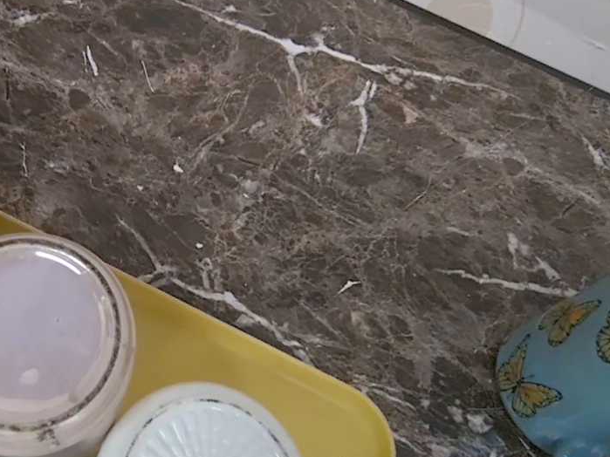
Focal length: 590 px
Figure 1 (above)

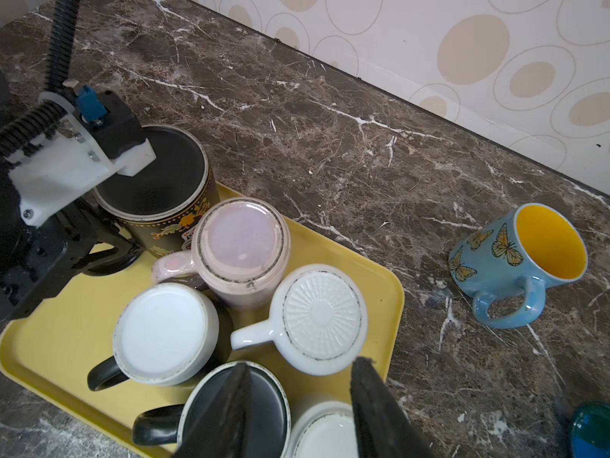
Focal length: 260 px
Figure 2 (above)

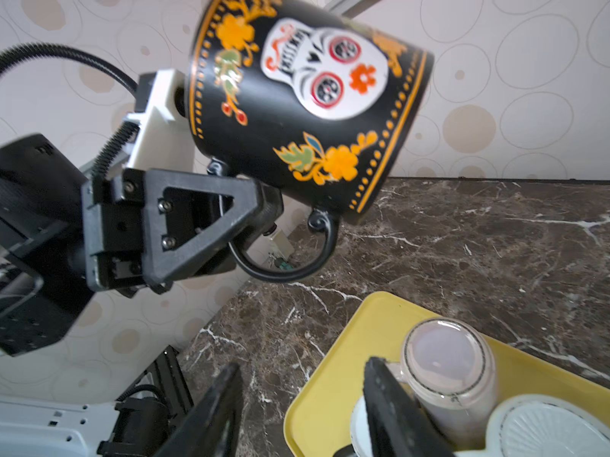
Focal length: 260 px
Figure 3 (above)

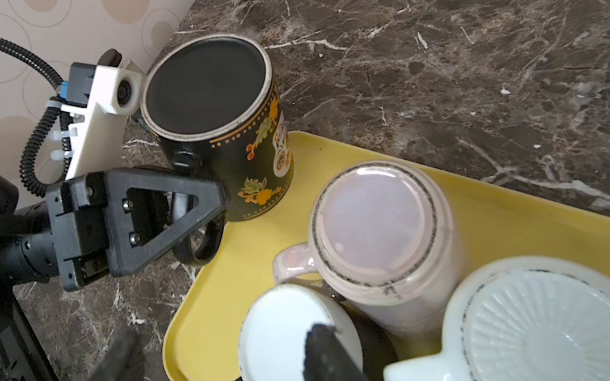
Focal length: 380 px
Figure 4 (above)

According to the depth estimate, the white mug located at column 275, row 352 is 25 cm from the camera.
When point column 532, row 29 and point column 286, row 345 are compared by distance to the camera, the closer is point column 286, row 345.
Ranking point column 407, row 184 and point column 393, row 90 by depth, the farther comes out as point column 393, row 90.
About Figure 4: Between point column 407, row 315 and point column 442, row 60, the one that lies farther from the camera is point column 442, row 60.
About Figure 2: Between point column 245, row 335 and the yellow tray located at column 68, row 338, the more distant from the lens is the yellow tray located at column 68, row 338.
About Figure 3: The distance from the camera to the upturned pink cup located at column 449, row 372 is 24 cm.
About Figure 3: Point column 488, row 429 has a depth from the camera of 23 cm.
